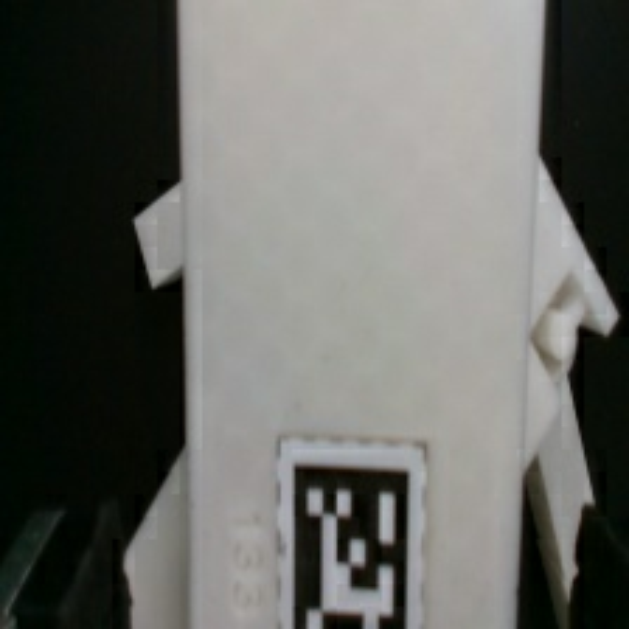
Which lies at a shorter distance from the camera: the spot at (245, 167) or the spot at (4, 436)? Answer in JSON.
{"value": "spot at (245, 167)"}

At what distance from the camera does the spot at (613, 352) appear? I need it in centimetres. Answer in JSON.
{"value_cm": 23.4}

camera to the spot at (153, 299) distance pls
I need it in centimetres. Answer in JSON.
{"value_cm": 24.1}

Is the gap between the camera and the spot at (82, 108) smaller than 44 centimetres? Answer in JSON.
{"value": true}

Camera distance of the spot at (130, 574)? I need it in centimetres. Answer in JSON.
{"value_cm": 10.7}

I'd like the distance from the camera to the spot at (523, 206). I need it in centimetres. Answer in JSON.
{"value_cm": 7.1}

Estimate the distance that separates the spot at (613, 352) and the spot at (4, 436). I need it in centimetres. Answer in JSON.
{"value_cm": 33.4}

